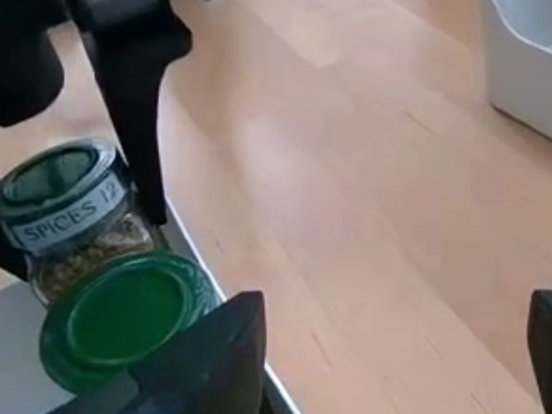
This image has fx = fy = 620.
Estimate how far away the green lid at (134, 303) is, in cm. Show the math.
Real size ≈ 4.3 cm
Opposite edges: (44, 368), (191, 263)
Size in pixels = √((191 - 44)² + (368 - 263)²) = 181 px
Distance = focal length · real size / size in pixels = 620 · 4.3 / 181 = 14.7 cm
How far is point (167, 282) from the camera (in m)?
0.160
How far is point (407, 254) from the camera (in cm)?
30.3
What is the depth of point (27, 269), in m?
0.206
